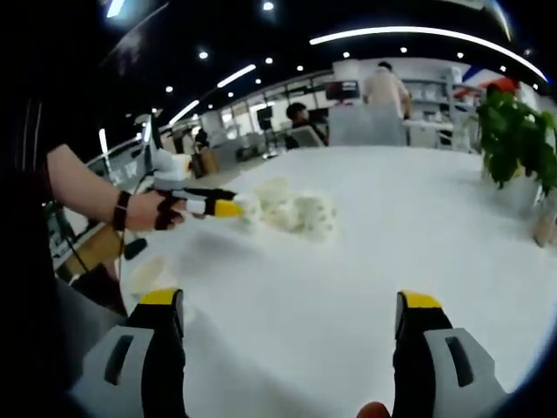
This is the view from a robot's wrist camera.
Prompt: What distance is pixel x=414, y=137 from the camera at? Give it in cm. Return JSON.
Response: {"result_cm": 198.0}

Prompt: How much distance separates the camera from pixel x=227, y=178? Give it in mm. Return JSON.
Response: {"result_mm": 4302}

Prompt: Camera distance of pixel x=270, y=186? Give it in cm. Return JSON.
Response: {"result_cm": 39.6}

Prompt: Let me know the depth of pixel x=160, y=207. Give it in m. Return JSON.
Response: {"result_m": 0.264}

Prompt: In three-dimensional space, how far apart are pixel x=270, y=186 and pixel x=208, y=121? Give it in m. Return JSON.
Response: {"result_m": 6.375}

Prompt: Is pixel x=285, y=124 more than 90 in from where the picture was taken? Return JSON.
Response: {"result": true}

